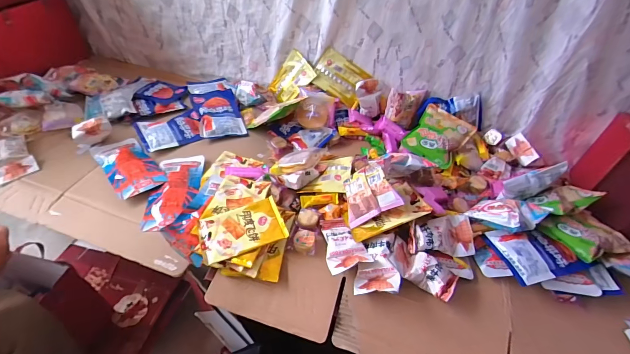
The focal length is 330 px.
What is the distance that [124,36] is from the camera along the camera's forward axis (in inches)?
40.60

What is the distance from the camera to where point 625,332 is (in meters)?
0.568

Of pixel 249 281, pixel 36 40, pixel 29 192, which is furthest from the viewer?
pixel 36 40

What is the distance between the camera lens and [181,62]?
1.033 metres

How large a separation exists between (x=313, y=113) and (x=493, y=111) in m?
0.456

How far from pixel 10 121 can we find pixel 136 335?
1.958 feet

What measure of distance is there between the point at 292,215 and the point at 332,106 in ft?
1.111

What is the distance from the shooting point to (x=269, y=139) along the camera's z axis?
0.831m

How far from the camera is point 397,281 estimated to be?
21.19 inches

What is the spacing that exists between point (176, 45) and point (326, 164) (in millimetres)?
636

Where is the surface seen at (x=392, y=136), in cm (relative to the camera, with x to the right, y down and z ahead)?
(20.1, -10.5, 84.8)

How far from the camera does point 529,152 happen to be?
756 mm

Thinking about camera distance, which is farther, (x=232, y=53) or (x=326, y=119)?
(x=232, y=53)

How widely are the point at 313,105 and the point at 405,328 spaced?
21.27 inches

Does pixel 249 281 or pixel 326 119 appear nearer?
pixel 249 281

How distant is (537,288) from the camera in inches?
23.00

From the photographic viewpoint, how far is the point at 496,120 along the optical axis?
2.789 ft

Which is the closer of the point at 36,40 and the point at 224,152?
the point at 224,152

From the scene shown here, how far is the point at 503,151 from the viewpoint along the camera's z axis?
79.5 cm

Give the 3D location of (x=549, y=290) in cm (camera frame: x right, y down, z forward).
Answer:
(42.0, 20.2, 58.6)

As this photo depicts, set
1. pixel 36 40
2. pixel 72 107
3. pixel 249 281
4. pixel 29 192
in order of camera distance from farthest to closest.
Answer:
pixel 36 40, pixel 72 107, pixel 29 192, pixel 249 281

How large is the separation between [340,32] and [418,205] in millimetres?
488

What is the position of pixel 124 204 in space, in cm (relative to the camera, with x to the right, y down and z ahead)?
(-38.5, 5.6, 66.1)
